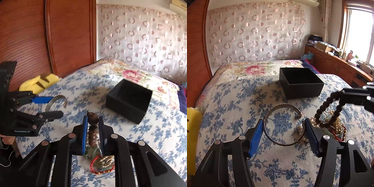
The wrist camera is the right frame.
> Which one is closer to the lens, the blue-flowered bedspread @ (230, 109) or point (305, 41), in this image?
The blue-flowered bedspread @ (230, 109)
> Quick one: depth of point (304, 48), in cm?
Approximately 208.6 centimetres
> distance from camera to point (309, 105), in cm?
Approximately 26.8 centimetres
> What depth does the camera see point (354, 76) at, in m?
Approximately 0.980 metres
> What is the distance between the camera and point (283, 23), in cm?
Approximately 156.1 centimetres
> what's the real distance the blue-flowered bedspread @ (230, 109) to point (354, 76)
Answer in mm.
Approximately 1513 millimetres
